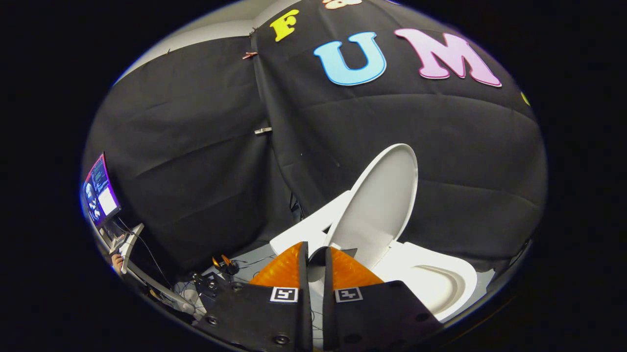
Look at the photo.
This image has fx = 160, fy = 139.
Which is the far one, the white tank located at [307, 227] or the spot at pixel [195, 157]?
spot at pixel [195, 157]

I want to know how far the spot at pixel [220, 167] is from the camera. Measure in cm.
84.3

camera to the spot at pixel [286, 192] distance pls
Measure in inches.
50.3

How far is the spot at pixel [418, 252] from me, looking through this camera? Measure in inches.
15.9

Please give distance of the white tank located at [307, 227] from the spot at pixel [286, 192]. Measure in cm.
84.3

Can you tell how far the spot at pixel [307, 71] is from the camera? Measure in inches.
26.5

